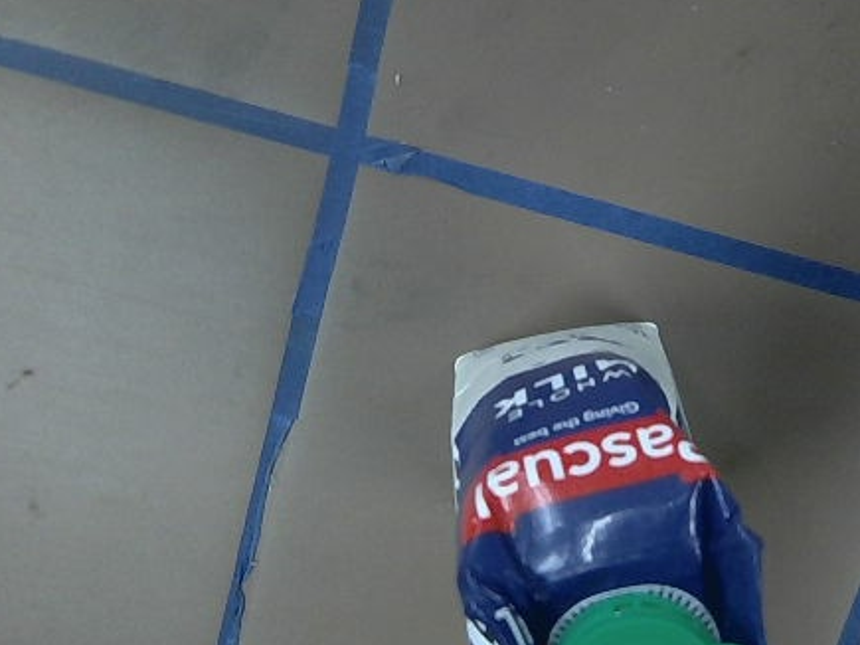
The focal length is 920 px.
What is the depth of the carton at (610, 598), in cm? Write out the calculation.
Actual size ≈ 5.4 cm
Opposite edges: (468, 624), (760, 572)
Size in the image = √((760 − 468)² + (624 − 572)²) = 297 px
Depth = focal length × actual size / size in the image = 920 × 5.4 / 297 = 16.7 cm
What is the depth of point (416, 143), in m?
0.315
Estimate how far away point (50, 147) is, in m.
0.311
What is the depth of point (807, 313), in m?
0.334
